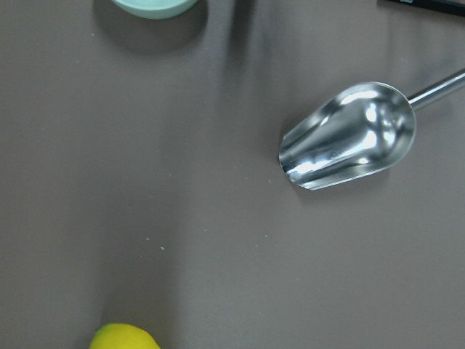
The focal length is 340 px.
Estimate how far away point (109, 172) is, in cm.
37.8
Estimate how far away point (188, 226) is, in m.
0.379
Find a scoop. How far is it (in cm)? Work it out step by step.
Pixel: (362, 131)
Edges: (361, 83), (389, 167)
Span in the image = sqrt((389 - 361)**2 + (167 - 83)**2) = 89 px
True span ~ 9.7 cm
Depth = focal length * true span / span in the image = 340 * 9.7 / 89 = 37.1 cm
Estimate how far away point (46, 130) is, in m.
0.376
